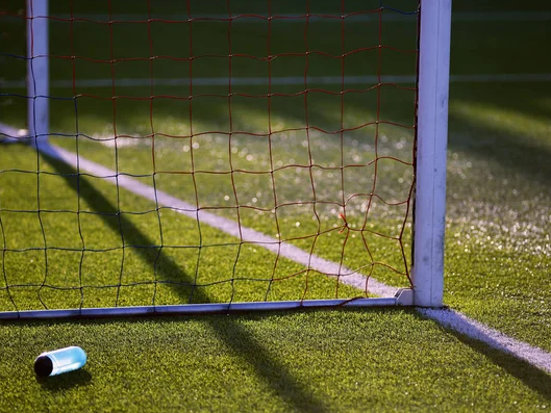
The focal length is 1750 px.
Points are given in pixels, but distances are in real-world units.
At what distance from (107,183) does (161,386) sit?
19.4ft

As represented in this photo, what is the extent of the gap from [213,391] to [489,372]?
99cm

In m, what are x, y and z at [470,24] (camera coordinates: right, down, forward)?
(2.87, -2.68, 25.72)

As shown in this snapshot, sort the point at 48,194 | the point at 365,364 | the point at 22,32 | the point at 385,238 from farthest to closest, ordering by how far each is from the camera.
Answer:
the point at 22,32, the point at 48,194, the point at 385,238, the point at 365,364

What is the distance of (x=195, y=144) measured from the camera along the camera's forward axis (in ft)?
46.1

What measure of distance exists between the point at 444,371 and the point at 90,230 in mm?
3959

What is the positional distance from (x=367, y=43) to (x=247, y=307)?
16.5 metres

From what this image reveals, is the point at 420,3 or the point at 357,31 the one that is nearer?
the point at 420,3

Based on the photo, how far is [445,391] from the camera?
576cm

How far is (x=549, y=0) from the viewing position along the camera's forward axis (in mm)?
28929

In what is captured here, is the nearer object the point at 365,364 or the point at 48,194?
the point at 365,364

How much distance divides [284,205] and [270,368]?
368cm

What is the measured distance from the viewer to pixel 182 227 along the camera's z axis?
9.85m

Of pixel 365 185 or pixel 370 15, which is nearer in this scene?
pixel 365 185

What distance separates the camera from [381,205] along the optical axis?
421 inches

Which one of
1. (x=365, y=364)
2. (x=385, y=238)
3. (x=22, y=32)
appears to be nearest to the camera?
(x=365, y=364)

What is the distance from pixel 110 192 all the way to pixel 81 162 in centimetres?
167

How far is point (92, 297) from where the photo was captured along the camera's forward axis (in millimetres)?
7613

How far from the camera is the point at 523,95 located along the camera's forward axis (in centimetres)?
1717

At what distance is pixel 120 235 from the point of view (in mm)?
9465

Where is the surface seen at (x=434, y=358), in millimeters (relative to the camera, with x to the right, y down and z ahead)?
(573, 547, 6280)

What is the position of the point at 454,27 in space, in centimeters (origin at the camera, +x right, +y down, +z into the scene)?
(258, -258, 2518)

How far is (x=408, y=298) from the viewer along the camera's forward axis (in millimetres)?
7292
